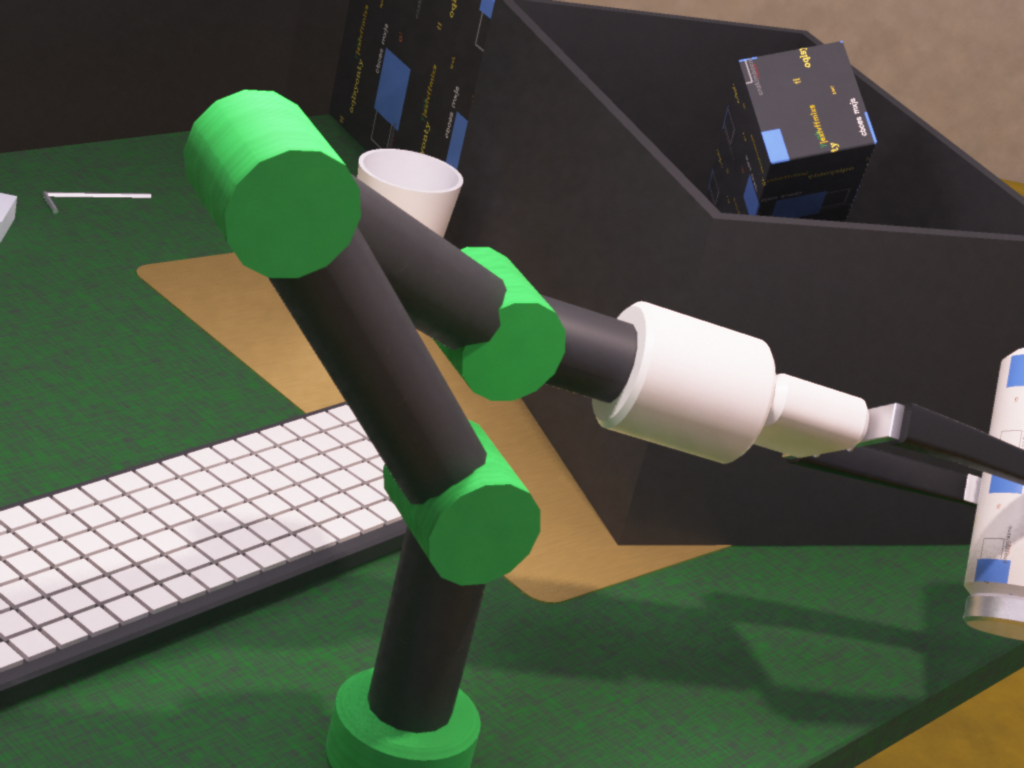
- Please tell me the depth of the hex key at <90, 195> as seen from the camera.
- 56.6 inches.
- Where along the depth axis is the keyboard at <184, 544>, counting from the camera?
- 40.4 inches.
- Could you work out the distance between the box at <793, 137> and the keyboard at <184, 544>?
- 17.5 inches.
